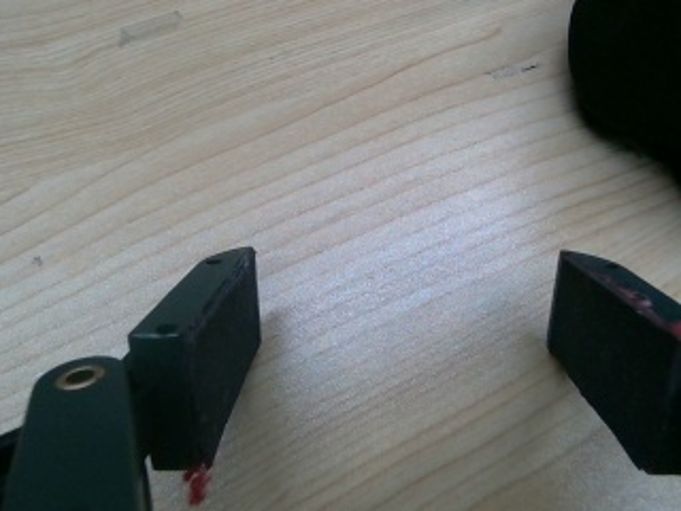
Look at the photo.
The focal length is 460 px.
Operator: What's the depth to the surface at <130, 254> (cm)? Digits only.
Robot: 15.6
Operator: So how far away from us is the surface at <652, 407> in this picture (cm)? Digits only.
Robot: 7.5
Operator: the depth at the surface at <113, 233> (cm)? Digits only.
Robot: 15.9
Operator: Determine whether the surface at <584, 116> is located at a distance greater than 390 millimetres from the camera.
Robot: no
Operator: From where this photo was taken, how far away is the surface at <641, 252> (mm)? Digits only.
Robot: 164
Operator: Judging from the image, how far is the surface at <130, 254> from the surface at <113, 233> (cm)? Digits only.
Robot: 1.1
